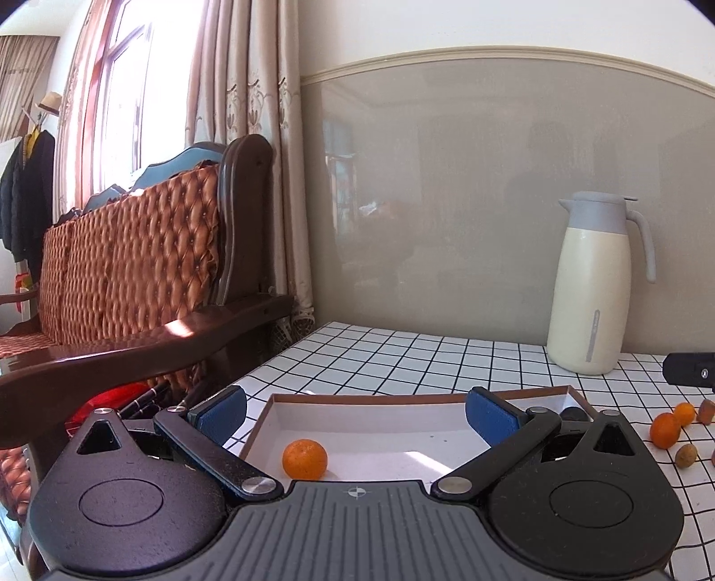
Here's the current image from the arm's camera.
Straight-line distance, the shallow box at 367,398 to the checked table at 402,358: 0.211 meters.
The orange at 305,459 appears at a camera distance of 0.257 meters.
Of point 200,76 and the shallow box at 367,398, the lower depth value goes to the shallow box at 367,398.
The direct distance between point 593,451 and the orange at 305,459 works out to 0.238 meters.
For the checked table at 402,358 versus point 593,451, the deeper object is the checked table at 402,358.
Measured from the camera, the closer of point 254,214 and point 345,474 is point 345,474.
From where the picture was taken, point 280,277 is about 0.704 meters away.
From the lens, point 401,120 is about 0.575 meters away.
